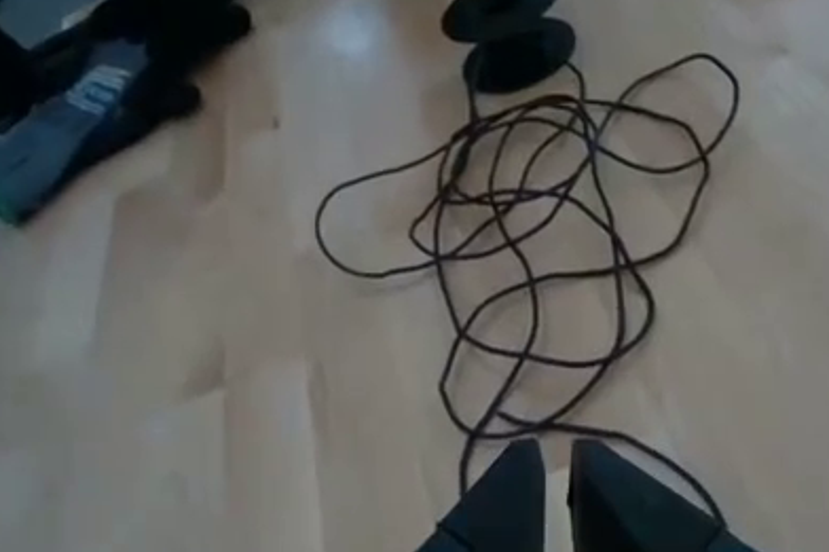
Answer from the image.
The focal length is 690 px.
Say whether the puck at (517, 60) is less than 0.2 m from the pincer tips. no
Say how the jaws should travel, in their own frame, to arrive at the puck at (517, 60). right by 0.003 m; up by 0.073 m; forward by 0.311 m
